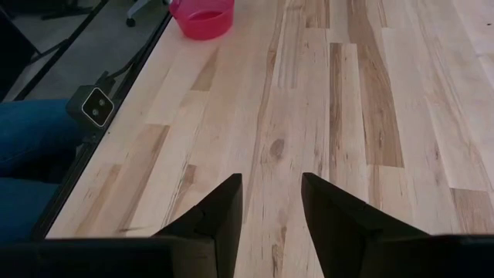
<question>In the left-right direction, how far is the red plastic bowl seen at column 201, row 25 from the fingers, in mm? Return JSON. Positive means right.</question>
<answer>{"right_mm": -100}</answer>
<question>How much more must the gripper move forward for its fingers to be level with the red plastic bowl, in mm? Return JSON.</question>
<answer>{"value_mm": 389}</answer>
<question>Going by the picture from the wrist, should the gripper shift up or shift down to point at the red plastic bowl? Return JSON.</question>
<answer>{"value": "up"}</answer>
